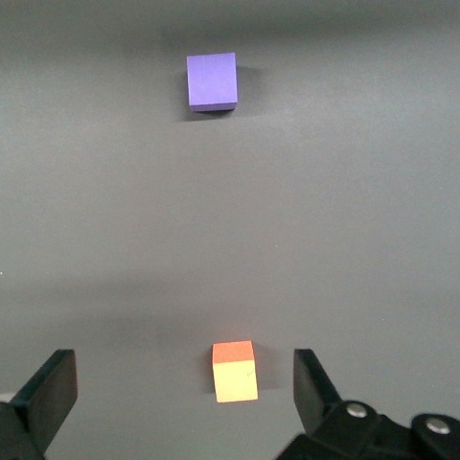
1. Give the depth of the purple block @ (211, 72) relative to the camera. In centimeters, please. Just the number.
46.5
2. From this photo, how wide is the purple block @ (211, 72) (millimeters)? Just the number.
61
